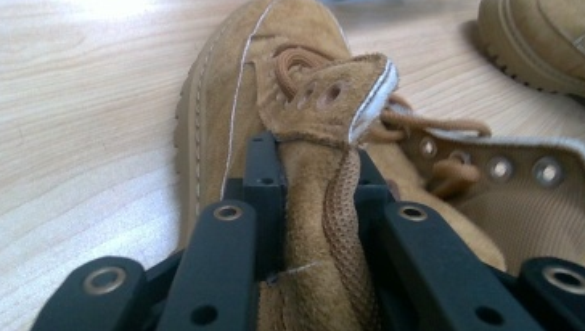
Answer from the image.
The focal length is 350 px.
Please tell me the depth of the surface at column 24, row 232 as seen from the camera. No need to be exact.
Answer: 18 centimeters
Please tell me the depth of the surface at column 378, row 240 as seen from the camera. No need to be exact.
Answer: 8 centimeters
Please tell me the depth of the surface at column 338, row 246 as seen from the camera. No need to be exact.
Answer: 8 centimeters
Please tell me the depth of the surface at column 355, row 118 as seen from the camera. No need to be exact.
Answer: 10 centimeters
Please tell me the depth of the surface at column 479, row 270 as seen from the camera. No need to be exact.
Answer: 6 centimeters
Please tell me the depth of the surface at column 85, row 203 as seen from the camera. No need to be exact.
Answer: 19 centimeters
